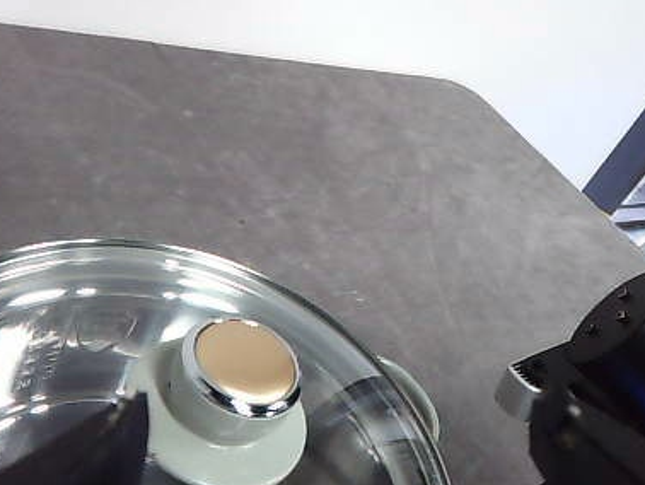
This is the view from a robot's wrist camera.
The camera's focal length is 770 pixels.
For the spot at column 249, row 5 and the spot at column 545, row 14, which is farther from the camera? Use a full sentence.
Ranking the spot at column 249, row 5 and the spot at column 545, row 14 by depth, the farther comes out as the spot at column 545, row 14.
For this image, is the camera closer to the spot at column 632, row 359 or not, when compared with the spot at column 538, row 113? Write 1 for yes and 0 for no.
1
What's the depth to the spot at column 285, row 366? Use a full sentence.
The spot at column 285, row 366 is at a depth of 28.0cm.
